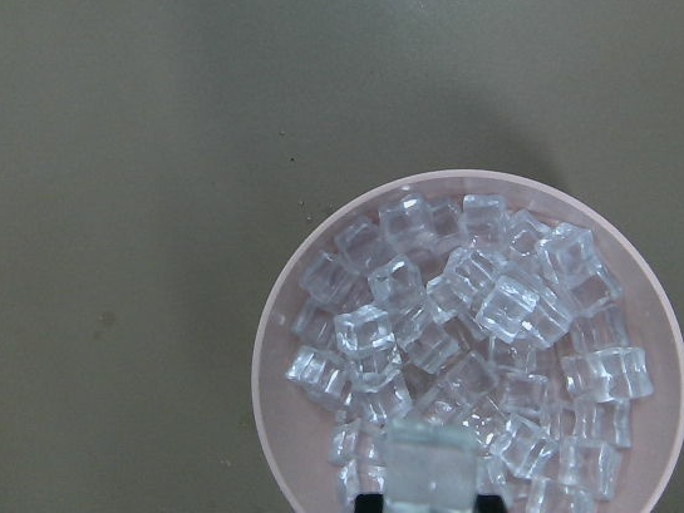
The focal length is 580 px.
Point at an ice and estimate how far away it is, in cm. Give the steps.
Pixel: (587, 462)
Edges: (583, 488), (592, 440)
Size in the image = √((592 - 583)² + (488 - 440)²) = 49 px
Actual size ≈ 2.3 cm
Depth = focal length × actual size / size in the image = 580 × 2.3 / 49 = 27.2 cm
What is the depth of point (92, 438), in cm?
38.4
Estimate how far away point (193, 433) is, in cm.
37.8
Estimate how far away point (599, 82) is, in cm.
35.4
